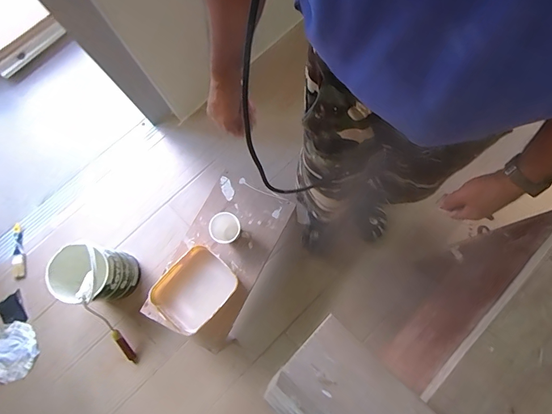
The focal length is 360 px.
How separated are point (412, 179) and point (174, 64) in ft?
2.87

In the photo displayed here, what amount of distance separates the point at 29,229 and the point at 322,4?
1.36 m

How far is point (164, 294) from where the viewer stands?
36.56 inches

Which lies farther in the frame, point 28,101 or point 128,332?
point 28,101

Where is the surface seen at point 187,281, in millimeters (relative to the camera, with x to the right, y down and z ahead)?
(-226, 194, 954)

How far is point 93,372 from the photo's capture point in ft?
3.87

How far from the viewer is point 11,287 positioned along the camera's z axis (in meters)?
1.26

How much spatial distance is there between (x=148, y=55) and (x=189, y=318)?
0.77 m

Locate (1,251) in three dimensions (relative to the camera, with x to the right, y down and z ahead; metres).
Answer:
(-0.930, 0.152, 1.307)

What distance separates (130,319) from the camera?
47.23 inches

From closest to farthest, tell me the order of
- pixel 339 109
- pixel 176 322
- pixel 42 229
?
pixel 339 109
pixel 176 322
pixel 42 229

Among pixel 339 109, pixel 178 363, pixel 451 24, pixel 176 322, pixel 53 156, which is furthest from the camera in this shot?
pixel 53 156

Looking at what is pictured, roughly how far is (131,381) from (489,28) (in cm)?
129.2

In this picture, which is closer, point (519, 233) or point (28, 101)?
point (519, 233)

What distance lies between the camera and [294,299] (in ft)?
3.91

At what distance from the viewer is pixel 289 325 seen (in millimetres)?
1175

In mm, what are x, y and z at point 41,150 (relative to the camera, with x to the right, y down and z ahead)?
(-881, -216, 1439)

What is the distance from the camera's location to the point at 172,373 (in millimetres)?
1162

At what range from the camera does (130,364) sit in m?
1.17

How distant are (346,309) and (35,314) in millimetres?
1012

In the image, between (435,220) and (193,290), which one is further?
(435,220)

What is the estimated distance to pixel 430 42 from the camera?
0.25 metres

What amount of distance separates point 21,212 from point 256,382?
102.3 centimetres
